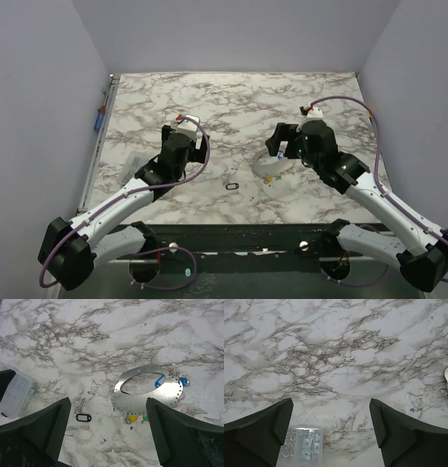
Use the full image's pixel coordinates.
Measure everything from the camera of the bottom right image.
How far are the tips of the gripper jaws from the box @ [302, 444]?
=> Around 15.6 cm to the box @ [302, 444].
